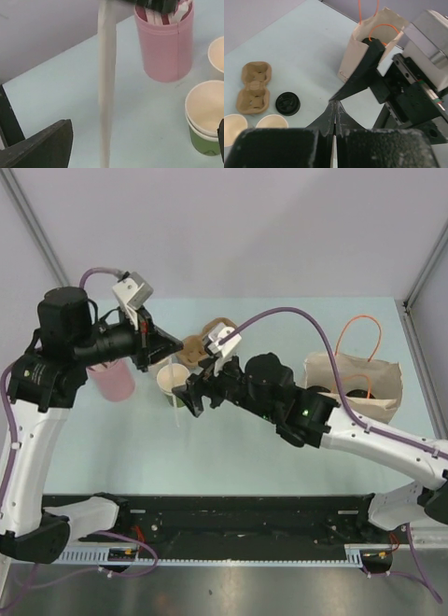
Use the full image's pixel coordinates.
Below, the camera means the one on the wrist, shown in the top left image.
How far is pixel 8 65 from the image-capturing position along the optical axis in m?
0.71

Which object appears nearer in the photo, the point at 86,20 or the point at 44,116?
the point at 44,116

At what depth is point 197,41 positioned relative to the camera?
2.031 ft

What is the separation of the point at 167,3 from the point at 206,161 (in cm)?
42.0

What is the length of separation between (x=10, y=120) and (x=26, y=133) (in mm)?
56

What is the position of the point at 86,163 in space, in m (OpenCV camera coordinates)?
(-0.044, 0.142, 0.503)

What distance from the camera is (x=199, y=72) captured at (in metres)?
0.57

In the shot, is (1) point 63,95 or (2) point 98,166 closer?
(2) point 98,166

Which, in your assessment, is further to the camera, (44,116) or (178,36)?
(44,116)

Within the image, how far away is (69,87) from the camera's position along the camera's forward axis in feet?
2.02

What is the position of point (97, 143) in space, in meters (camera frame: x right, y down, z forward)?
(-0.026, 0.111, 0.521)

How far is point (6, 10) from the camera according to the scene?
0.61 m

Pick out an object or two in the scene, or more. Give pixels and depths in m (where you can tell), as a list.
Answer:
- green-sided cup (216, 109): 0.424 m
- straw (104, 100)

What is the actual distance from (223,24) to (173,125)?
29.2cm

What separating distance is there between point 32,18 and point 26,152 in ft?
1.95

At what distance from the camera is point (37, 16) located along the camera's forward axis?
65.5cm

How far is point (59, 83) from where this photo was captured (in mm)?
627

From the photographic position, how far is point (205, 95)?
40.8cm
